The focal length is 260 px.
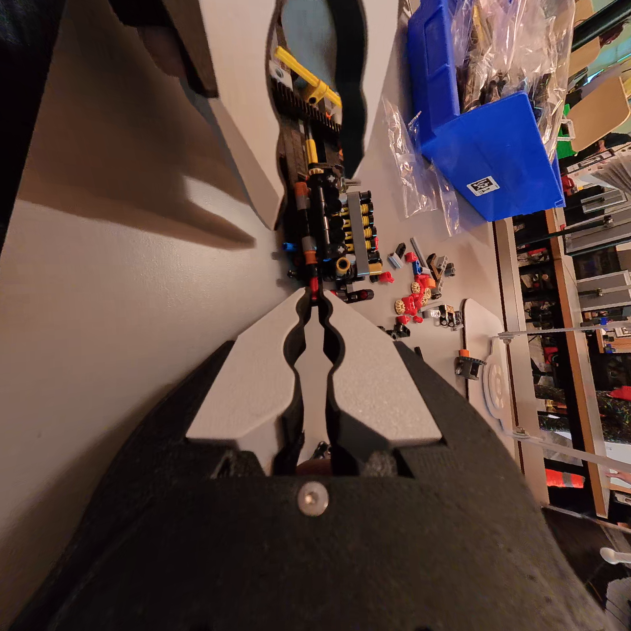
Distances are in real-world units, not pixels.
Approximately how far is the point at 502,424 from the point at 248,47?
46.9cm

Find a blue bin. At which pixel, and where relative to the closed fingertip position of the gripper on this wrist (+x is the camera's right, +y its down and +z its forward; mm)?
[488, 153], offset (202, -175, 158)

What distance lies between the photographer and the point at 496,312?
0.45 m

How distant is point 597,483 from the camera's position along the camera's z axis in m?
1.18

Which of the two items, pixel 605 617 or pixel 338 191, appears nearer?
pixel 338 191

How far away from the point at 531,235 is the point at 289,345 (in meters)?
1.91

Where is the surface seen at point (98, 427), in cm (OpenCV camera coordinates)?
(-7.8, 4.0, 9.5)

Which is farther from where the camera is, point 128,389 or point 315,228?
point 315,228

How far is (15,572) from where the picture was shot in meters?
0.08

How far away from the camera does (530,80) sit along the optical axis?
261mm

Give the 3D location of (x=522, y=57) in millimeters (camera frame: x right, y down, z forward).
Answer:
(222, -277, 284)

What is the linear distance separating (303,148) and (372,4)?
8.0 cm

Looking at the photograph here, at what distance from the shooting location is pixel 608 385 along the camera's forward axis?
9.101 feet

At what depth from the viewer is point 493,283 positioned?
0.46 metres

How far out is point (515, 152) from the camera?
1.001ft

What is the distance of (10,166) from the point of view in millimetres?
90

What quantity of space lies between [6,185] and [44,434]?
0.09m

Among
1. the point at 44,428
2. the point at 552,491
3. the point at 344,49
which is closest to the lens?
the point at 44,428
